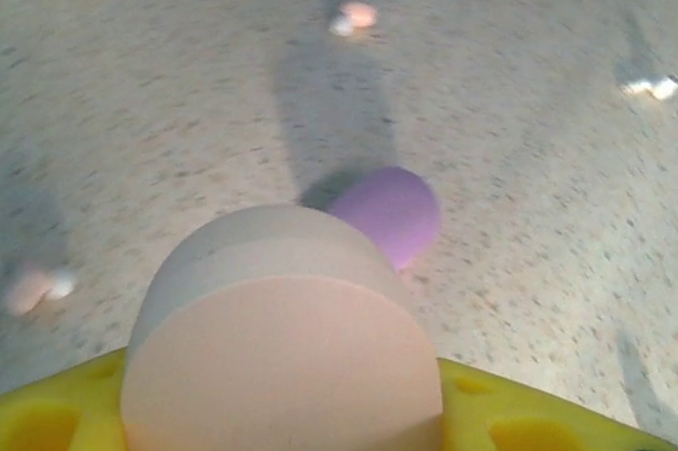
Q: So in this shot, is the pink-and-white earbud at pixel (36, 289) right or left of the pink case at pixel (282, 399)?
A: left
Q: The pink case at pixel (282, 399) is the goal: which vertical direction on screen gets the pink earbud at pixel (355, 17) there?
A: down
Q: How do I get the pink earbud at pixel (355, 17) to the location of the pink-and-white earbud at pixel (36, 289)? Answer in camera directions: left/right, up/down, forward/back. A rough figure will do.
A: 134 millimeters left / 133 millimeters down / 100 millimeters back
